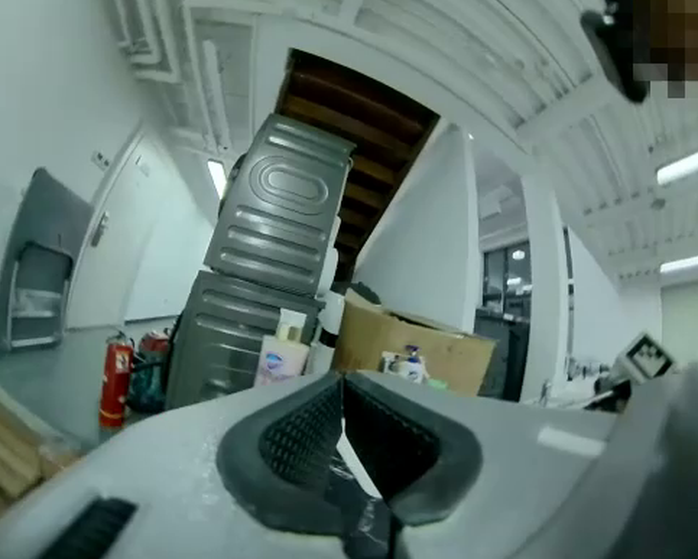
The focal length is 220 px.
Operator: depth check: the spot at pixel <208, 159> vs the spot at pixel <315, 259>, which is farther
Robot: the spot at pixel <208, 159>
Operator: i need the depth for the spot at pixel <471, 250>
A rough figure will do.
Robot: around 1.2 m
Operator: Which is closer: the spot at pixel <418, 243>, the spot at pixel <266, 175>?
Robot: the spot at pixel <266, 175>
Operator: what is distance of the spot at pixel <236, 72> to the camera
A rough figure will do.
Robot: around 1.3 m
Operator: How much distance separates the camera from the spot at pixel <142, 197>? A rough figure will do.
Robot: around 1.7 m
